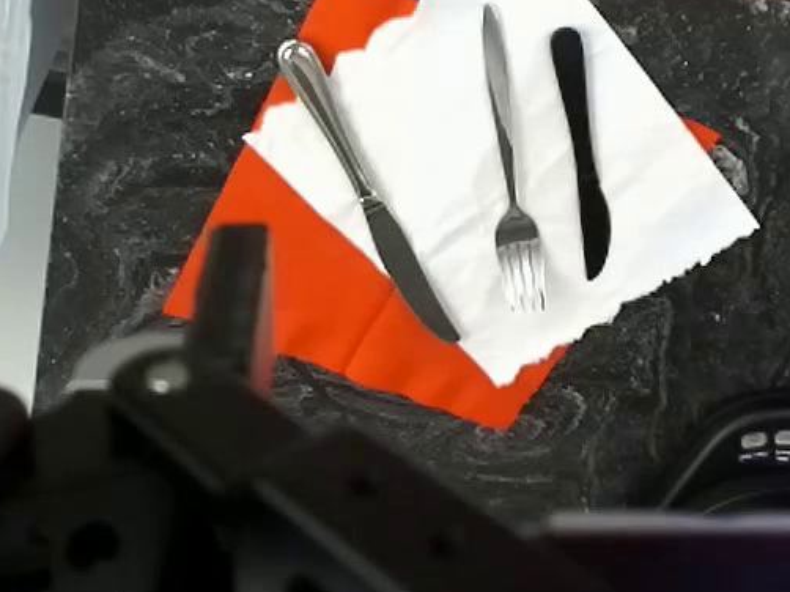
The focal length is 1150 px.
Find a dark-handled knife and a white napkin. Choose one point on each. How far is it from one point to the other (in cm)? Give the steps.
Dark-handled knife: at (570, 57), depth ≈ 62.8 cm
White napkin: at (408, 81), depth ≈ 63.3 cm
Gap in the image plane ≈ 8.9 cm
Depth gap = 63.3 - 62.8 = 0.5 cm
Total distance = √(gap in the image plane² + depth gap²) = √(8.9² + 0.5²) = 8.9 cm
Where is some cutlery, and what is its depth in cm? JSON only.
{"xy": [521, 254], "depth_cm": 69.3}
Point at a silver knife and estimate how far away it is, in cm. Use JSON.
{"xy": [304, 76], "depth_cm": 62.8}
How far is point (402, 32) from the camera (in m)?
0.618
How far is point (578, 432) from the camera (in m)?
0.775
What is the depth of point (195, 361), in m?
0.119
